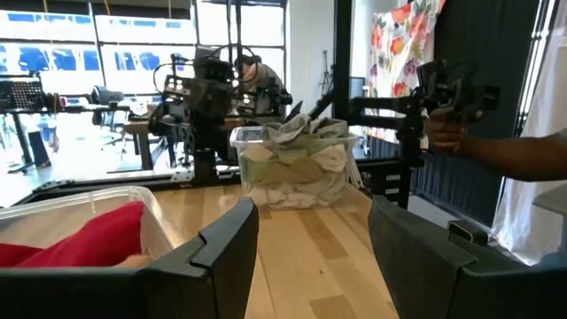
the whitish cloth at (285, 195) camera distance: 66 centimetres
depth reading for point (333, 210): 62 centimetres
point-to-point distance point (88, 85)–the whitish cloth at (285, 195): 388 centimetres
depth at point (58, 93): 345 centimetres
distance from camera to point (74, 45): 341 centimetres
which farther point (368, 176) or point (42, 17): point (42, 17)
